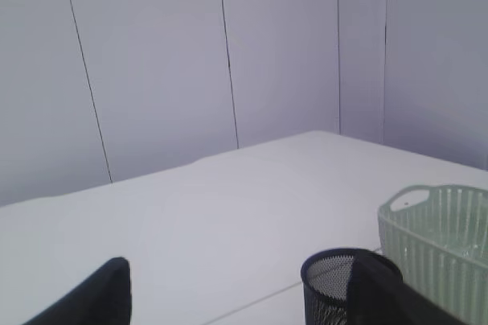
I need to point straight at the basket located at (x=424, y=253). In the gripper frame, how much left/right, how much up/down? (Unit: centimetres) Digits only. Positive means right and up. (18.6, -13.5)
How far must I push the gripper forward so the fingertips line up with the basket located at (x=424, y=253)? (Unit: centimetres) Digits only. 23.8
